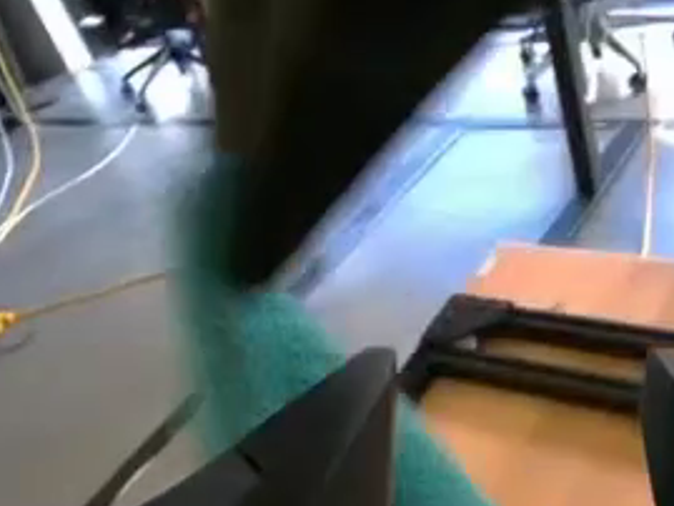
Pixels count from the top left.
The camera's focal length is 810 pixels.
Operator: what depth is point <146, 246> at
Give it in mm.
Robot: Around 3066 millimetres.
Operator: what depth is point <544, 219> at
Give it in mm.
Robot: Around 2296 millimetres.
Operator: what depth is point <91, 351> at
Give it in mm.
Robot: Around 2603 millimetres.
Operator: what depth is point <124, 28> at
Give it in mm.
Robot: Around 2506 millimetres.
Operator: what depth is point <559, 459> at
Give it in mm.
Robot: Around 548 millimetres.
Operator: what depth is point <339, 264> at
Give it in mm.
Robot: Around 2490 millimetres.
